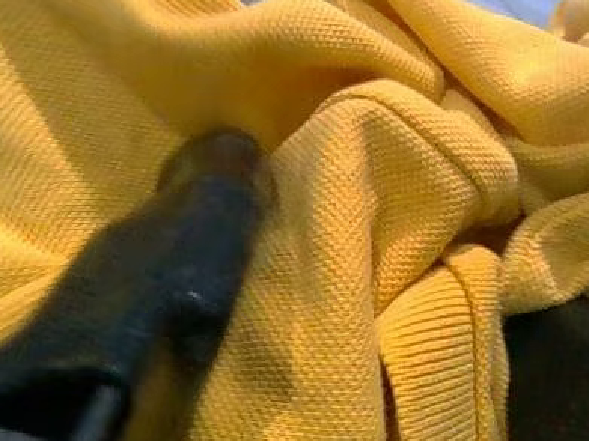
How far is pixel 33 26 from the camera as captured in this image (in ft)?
0.30

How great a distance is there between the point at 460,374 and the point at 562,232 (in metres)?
0.02

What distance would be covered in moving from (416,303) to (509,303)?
1.2 centimetres

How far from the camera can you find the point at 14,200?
0.09m

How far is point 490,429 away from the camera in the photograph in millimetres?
72

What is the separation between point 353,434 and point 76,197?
0.05m

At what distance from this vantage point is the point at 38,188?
0.09 m

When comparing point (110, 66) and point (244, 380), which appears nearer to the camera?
point (244, 380)

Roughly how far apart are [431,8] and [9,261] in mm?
69

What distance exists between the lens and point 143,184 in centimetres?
9.5

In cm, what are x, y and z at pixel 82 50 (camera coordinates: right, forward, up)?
(-3.2, 9.3, 2.5)

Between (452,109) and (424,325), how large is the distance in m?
0.04

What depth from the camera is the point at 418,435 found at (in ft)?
0.23

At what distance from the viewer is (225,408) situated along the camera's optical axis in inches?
2.53

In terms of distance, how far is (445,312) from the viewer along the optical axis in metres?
0.07

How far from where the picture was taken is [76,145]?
93mm

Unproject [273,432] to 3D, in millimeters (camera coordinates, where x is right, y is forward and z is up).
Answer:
(-2, 63, -22)

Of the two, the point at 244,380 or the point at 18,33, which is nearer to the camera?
the point at 244,380

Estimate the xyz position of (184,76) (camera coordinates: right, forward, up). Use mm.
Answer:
(-16, 92, 21)
